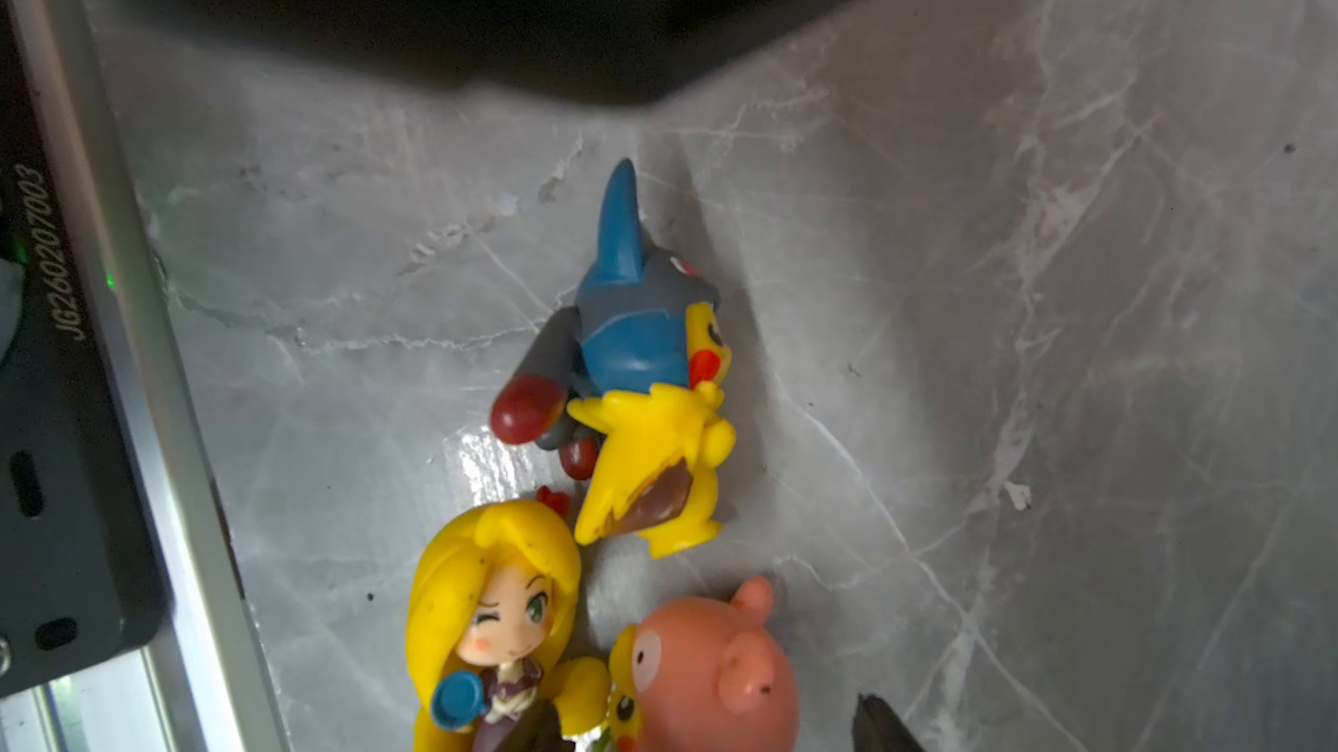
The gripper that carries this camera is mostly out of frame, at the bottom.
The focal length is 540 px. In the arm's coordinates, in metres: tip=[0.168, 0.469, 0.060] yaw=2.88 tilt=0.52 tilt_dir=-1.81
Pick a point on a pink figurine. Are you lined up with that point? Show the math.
Pink figurine: pixel (706, 674)
Where the gripper would land: (699, 710)
Error right in the image ≈ 0.002 m
Error up in the image ≈ 0.006 m
Image right, in the arm's axes = (cos(yaw), sin(yaw)) = (cos(2.88), sin(2.88)) = (-0.966, 0.259)
Image up, in the arm's axes = (-sin(yaw), cos(yaw)) = (-0.259, -0.966)
Move = error right × image right + error up × image up = 0.002 × (-0.966, 0.259) + 0.006 × (-0.259, -0.966) = (-0.003, -0.005) m
New position = tip + move = (0.168, 0.469) + (-0.003, -0.005) = (0.165, 0.464) m
Distance to move = √((-0.003)² + (-0.005)²) = 0.006 m
Lined up (within 0.02 m)? 0.006 < 0.02, so yes
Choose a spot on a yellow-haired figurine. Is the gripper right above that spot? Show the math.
Yellow-haired figurine: pixel (488, 618)
Where the gripper would land: (699, 710)
Error right in the image ≈ -0.042 m
Error up in the image ≈ 0.014 m
Image right, in the arm's axes = (cos(yaw), sin(yaw)) = (cos(2.88), sin(2.88)) = (-0.966, 0.259)
Image up, in the arm's axes = (-sin(yaw), cos(yaw)) = (-0.259, -0.966)
Move = error right × image right + error up × image up = -0.042 × (-0.966, 0.259) + 0.014 × (-0.259, -0.966) = (0.037, -0.024) m
New position = tip + move = (0.168, 0.469) + (0.037, -0.024) = (0.205, 0.445) m
Distance to move = √(0.037² + (-0.024)²) = 0.044 m
Lined up (within 0.02 m)? 0.044 ≥ 0.02, so no
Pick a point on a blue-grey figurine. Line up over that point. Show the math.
Blue-grey figurine: pixel (637, 324)
Where the gripper would land: (699, 710)
Error right in the image ≈ -0.011 m
Error up in the image ≈ 0.067 m
Image right, in the arm's axes = (cos(yaw), sin(yaw)) = (cos(2.88), sin(2.88)) = (-0.966, 0.259)
Image up, in the arm's axes = (-sin(yaw), cos(yaw)) = (-0.259, -0.966)
Move = error right × image right + error up × image up = -0.011 × (-0.966, 0.259) + 0.067 × (-0.259, -0.966) = (-0.007, -0.068) m
New position = tip + move = (0.168, 0.469) + (-0.007, -0.068) = (0.161, 0.401) m
Distance to move = √((-0.007)² + (-0.068)²) = 0.068 m
Lined up before moving (within 0.02 m)? 0.068 ≥ 0.02, so no
